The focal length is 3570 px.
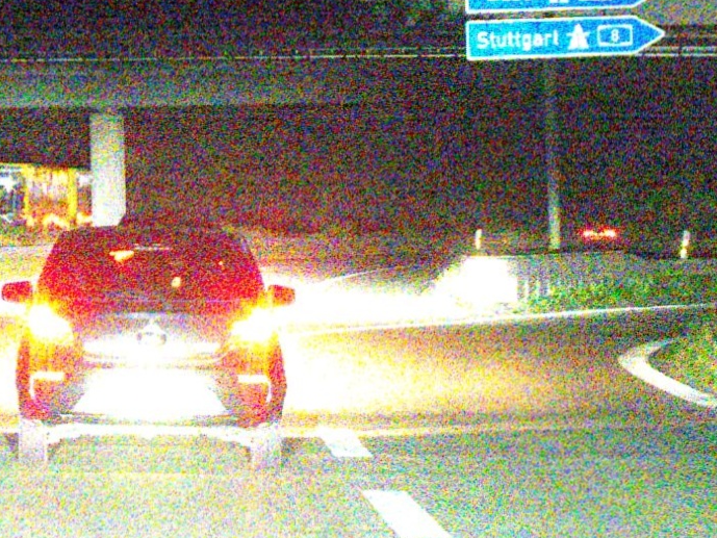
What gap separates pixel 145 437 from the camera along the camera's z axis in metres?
20.4

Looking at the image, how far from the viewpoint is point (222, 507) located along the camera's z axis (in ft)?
61.5

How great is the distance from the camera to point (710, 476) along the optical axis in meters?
21.9

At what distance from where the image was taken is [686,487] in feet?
68.7

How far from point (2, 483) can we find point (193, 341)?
1.34m

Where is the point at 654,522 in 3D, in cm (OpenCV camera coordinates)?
(151, 130, 1849)

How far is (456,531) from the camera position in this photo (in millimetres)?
17697

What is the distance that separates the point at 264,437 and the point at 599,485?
2.07 m

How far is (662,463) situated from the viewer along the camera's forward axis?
2298 cm

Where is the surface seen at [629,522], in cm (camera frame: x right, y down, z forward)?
(139, 130, 1848)

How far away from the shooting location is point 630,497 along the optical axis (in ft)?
65.8

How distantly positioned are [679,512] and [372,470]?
3.08 m

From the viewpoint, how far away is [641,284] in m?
65.4

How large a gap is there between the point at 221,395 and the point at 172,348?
0.39 meters

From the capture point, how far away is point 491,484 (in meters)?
21.0

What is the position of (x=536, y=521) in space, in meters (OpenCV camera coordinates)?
(0.91, 1.29, 18.44)
